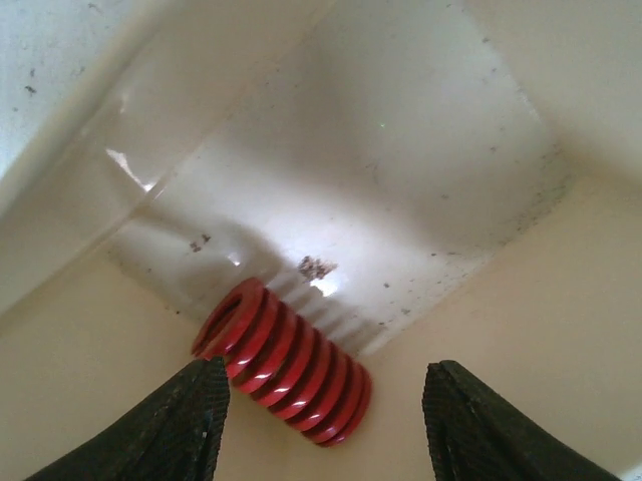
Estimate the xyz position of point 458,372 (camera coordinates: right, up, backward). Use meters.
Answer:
(0.027, -0.026, -0.079)

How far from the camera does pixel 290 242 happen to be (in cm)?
12.5

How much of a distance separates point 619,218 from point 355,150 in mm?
73

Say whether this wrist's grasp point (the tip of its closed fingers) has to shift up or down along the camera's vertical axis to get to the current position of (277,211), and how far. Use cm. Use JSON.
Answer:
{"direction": "up", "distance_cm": 4.4}

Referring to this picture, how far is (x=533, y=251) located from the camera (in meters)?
0.116

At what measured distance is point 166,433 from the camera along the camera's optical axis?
6.2 cm

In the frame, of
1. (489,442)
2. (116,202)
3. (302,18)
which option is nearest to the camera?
(489,442)

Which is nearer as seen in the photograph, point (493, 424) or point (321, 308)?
point (493, 424)

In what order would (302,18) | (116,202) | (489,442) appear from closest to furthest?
(489,442), (302,18), (116,202)

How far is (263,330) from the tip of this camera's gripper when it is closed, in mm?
26

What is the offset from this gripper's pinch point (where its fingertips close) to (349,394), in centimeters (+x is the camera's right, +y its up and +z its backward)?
(0.6, -1.2, -2.4)

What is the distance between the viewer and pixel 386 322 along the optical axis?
138mm

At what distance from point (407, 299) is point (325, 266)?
0.031m

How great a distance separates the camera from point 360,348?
143 mm

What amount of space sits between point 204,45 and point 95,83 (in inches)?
1.27

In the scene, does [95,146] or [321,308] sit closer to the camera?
[95,146]

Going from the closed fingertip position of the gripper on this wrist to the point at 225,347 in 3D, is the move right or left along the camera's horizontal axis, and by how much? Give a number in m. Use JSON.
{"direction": "left", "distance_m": 0.029}

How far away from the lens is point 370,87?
0.107 meters

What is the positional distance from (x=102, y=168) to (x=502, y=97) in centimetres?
11.9

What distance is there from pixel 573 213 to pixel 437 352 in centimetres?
5.7

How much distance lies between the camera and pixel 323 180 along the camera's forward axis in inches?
4.59

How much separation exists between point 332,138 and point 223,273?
0.184 ft

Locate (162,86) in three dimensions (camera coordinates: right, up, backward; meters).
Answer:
(-0.046, 0.044, -0.108)

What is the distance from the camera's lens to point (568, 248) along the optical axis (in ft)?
0.353

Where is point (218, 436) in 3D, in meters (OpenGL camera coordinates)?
(-0.025, -0.043, -0.088)

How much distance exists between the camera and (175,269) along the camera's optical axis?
0.128 metres

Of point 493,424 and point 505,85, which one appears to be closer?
point 493,424
